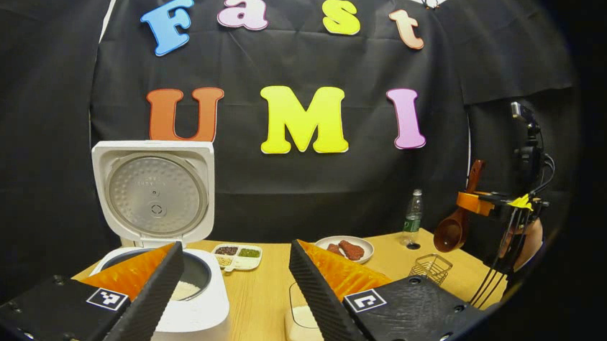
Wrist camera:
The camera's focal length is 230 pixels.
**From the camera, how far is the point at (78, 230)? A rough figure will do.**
roughly 534 millimeters

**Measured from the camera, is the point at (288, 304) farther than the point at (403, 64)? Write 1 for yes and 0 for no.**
0

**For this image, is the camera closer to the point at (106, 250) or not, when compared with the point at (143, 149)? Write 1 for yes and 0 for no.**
0

